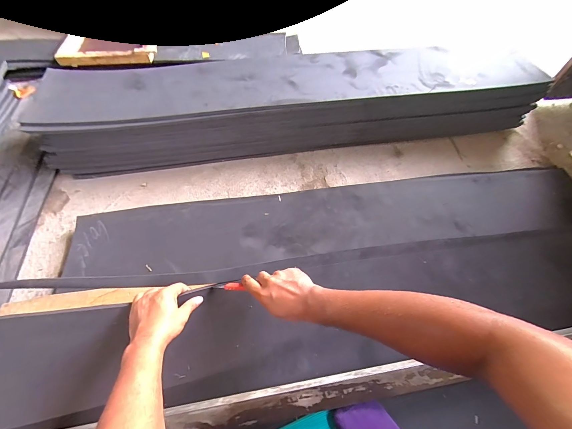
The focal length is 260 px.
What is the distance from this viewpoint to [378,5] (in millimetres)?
1776

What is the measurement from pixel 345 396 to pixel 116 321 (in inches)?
18.70

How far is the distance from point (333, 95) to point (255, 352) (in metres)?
0.765

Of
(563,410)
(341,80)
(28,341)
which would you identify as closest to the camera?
(563,410)

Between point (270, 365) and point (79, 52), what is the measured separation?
1431mm

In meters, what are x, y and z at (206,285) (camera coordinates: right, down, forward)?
(-0.168, 0.148, 0.547)

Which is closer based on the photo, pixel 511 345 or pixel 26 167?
pixel 511 345

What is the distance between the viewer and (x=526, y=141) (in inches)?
39.50

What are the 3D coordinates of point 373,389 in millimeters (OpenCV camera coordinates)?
(180, 358, 535)

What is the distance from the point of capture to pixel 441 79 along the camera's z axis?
2.882 ft

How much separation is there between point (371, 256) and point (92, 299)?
0.725 m

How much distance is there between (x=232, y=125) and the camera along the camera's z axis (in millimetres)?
854

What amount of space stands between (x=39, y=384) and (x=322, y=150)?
972 mm

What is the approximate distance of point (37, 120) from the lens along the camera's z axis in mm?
745

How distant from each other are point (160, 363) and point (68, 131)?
767 mm

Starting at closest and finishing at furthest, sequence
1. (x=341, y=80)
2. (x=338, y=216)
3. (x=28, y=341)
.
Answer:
(x=28, y=341) → (x=338, y=216) → (x=341, y=80)

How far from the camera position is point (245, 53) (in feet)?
3.858

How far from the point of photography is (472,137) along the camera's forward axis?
0.958 m

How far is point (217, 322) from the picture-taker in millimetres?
587

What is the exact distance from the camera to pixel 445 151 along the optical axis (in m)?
0.930

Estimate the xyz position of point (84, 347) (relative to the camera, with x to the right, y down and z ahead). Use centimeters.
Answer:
(-39.4, 26.0, 51.0)

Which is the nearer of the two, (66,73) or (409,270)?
(409,270)

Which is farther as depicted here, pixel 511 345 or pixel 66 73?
pixel 66 73
